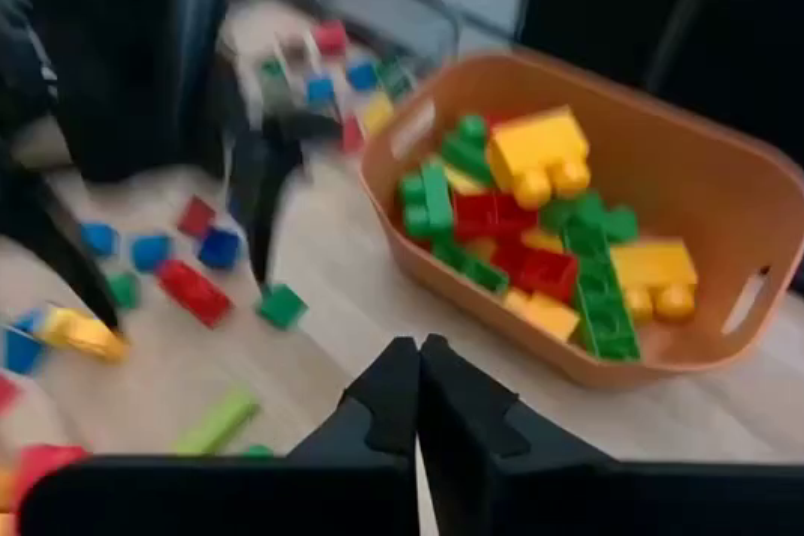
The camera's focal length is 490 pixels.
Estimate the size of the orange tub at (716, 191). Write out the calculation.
True span ≈ 28.0 cm
Opposite edges: (371, 140), (776, 305)
Apparent span = √((776 − 371)² + (305 − 140)²) = 437 px
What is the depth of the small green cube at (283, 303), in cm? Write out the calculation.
True span ≈ 3.2 cm
Opposite edges: (268, 319), (294, 293)
Apparent span = √((294 − 268)² + (319 − 293)²) = 37 px
Depth = focal length × true span / apparent span = 490 × 3.2 / 37 = 42.4 cm
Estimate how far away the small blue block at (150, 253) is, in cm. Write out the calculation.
True span ≈ 3.7 cm
Opposite edges: (131, 253), (170, 253)
Apparent span = 170 − 131 = 39 px
Depth = focal length × true span / apparent span = 490 × 3.7 / 39 = 46.5 cm
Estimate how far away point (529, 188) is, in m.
0.35
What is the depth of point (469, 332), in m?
0.41
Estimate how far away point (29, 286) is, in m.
0.47
